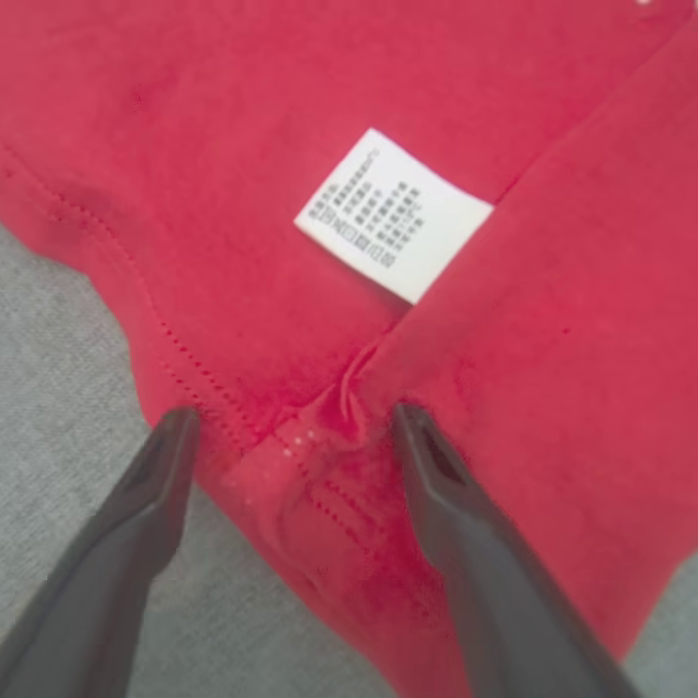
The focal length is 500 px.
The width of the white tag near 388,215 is 3 centimetres.
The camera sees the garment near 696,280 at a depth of 11 centimetres.
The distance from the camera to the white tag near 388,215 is 11 centimetres.
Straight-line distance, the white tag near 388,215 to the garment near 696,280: 7 centimetres.
